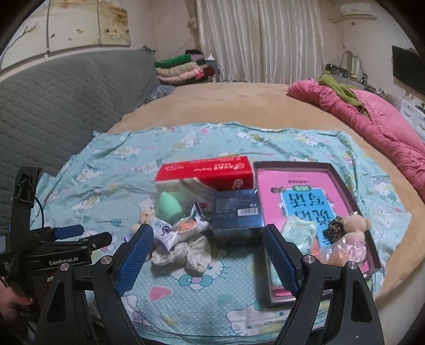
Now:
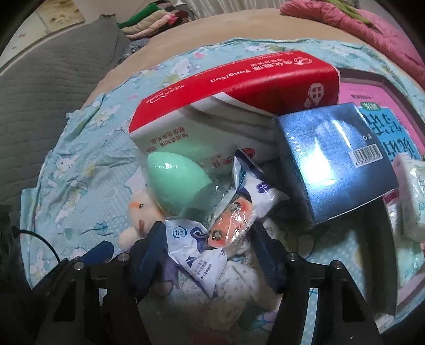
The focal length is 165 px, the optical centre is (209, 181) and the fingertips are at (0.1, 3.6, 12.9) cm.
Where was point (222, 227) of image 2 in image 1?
[180, 226]
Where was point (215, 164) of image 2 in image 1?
[187, 207]
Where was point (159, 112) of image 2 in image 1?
[170, 177]
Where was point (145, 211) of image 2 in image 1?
[148, 217]
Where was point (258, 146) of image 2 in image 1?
[208, 203]
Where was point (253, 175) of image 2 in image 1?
[199, 214]
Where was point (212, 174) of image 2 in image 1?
[184, 210]
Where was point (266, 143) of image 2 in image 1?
[212, 202]
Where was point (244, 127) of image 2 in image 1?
[202, 193]
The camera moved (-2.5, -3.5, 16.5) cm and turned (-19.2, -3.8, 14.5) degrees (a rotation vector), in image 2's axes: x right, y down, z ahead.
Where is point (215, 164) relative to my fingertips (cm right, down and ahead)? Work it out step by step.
Same point in image 1: (187, 207)
Lens distortion: small
With the camera's turn undone = (187, 207) rotated by (19.2, 3.8, -14.5) degrees = (198, 155)
Parallax in x = 198 - 215 = -17 px
Pixels from centre = 198 - 209 = -11 px
Depth = (focal length * move right - pixels from centre * move ahead) / parallax = (165 * (-2.5) - (-11) * 16.5) / (-17) = (-412.5 - (-181.5)) / (-17) = -231 / (-17) = 13.6 cm
Right of the camera = (x - centre x) * depth / focal length = (215 - 209) * 13.6 / 165 = 0.5 cm
Down from the camera = (y - centre y) * depth / focal length = (164 - 181) * 13.6 / 165 = -1.4 cm
Offset = (right, down, depth) - fingertips = (0.5, -1.4, 13.6) - (0.1, 3.6, 12.9) = (0.4, -5.0, 0.7) cm
Between the fingers? no
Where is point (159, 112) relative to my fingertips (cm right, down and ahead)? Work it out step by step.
Same point in image 1: (170, 177)
Lens distortion: too large to triangulate
Depth by eye ≈ 11.1 cm
Right of the camera ≈ -3.7 cm
Down from the camera ≈ -5.1 cm
Offset = (right, down, depth) - fingertips = (-3.7, -5.1, 11.1) - (0.1, 3.6, 12.9) = (-3.8, -8.7, -1.8) cm
Between the fingers? no
